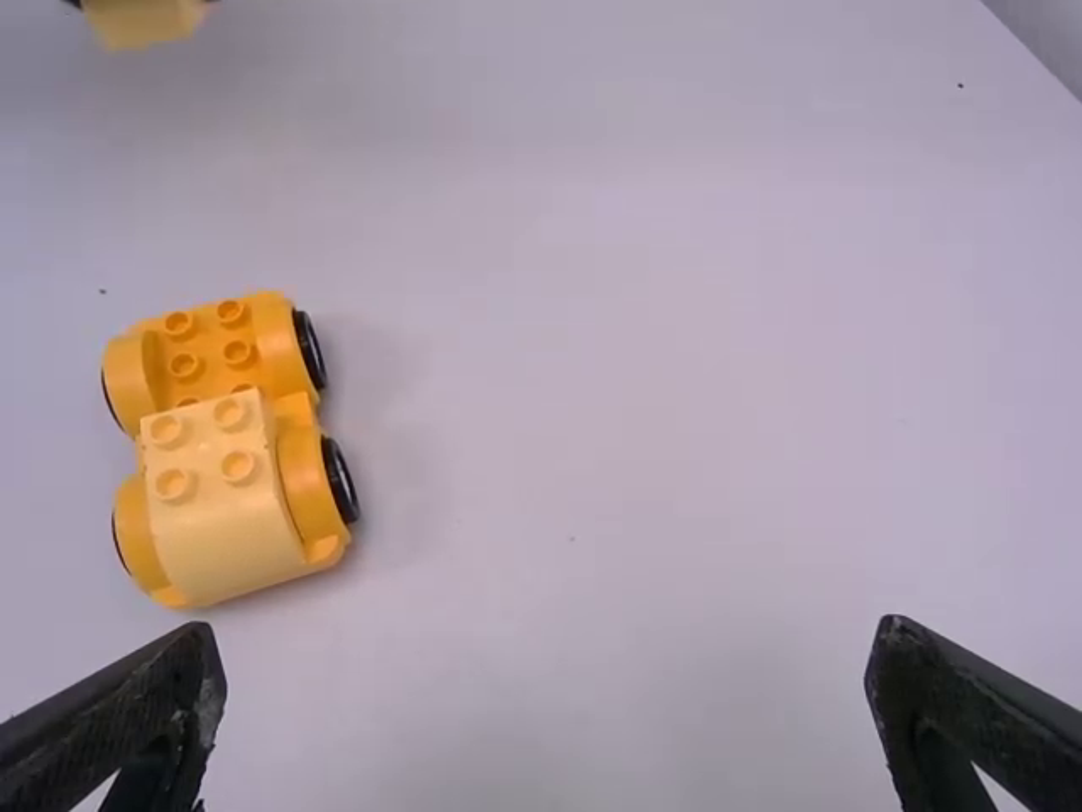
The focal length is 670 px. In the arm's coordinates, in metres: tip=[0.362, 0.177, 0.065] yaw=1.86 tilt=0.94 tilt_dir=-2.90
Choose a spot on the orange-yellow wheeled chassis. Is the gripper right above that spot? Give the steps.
Orange-yellow wheeled chassis: pixel (279, 347)
Spot straight below the gripper: (526, 708)
Error right in the picture: about -0.076 m
Error up in the picture: about 0.097 m
Picture right, in the arm's axes = (cos(yaw), sin(yaw)) = (cos(1.86), sin(1.86)) = (-0.285, 0.958)
Picture up, in the arm's axes = (-sin(yaw), cos(yaw)) = (-0.958, -0.285)
Move = error right * picture right + error up * picture up = -0.076 * (-0.285, 0.958) + 0.097 * (-0.958, -0.285) = (-0.071, -0.100) m
New position = tip + move = (0.362, 0.177) + (-0.071, -0.100) = (0.291, 0.077) m
Length of the move = sqrt((-0.071)^2 + (-0.100)^2) = 0.123 m
Lined up (within 0.02 m)? 0.123 >= 0.02, so no
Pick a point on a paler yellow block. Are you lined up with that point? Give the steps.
Paler yellow block: pixel (217, 516)
Spot straight below the gripper: (526, 708)
Error right in the picture: about -0.079 m
Error up in the picture: about 0.041 m
Picture right, in the arm's axes = (cos(yaw), sin(yaw)) = (cos(1.86), sin(1.86)) = (-0.285, 0.958)
Picture up, in the arm's axes = (-sin(yaw), cos(yaw)) = (-0.958, -0.285)
Move = error right * picture right + error up * picture up = -0.079 * (-0.285, 0.958) + 0.041 * (-0.958, -0.285) = (-0.017, -0.087) m
New position = tip + move = (0.362, 0.177) + (-0.017, -0.087) = (0.345, 0.090) m
Length of the move = sqrt((-0.017)^2 + (-0.087)^2) = 0.089 m
Lined up (within 0.02 m)? 0.089 >= 0.02, so no
